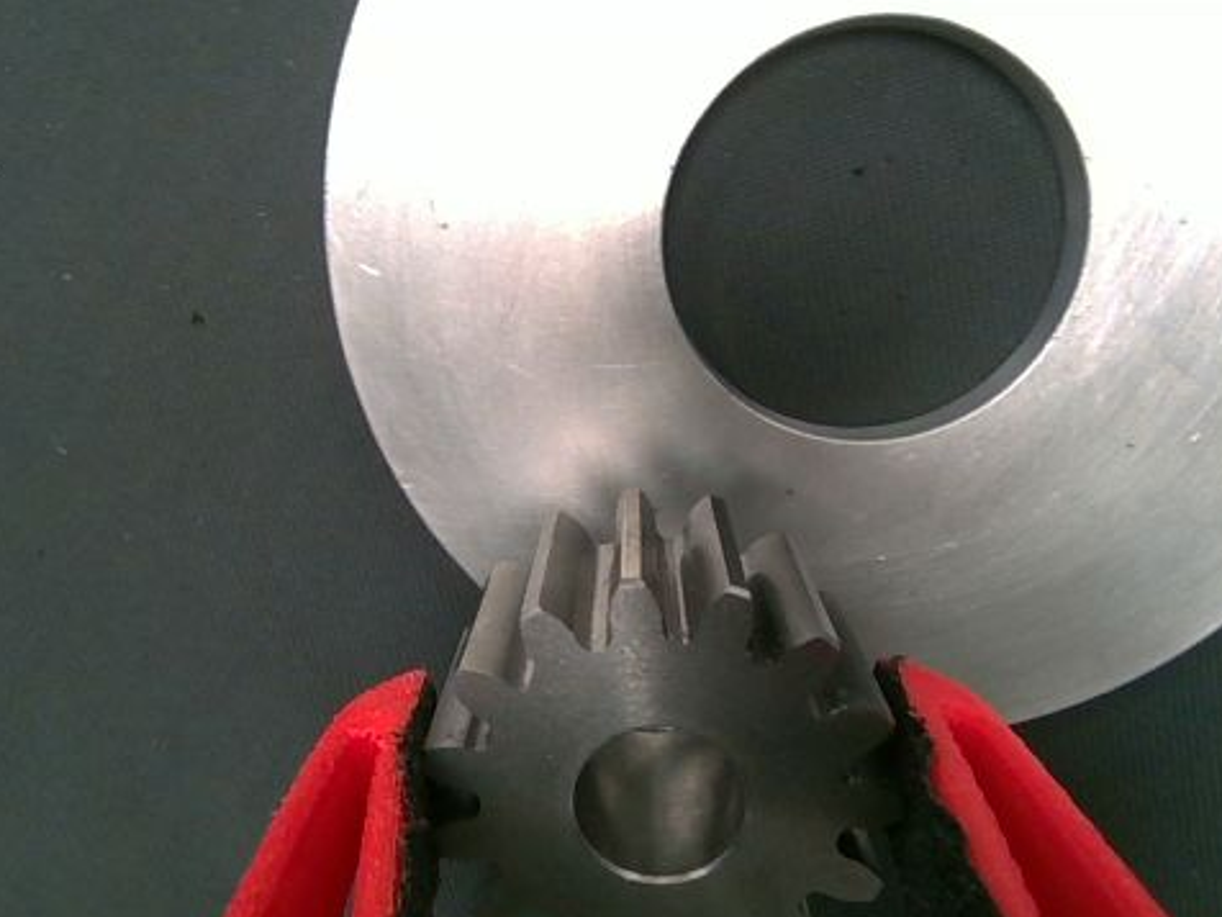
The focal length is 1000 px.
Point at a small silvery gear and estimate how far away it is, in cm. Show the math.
Pixel: (650, 782)
Edge pixels: (427, 741), (881, 741)
Size in the image = 881 - 427 = 454 px
Real size ~ 3.9 cm
Distance from the camera = focal length * real size / size in the image = 1000 * 3.9 / 454 = 8.6 cm
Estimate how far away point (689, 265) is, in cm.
12.8
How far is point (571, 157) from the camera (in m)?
0.12
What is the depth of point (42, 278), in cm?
13.9
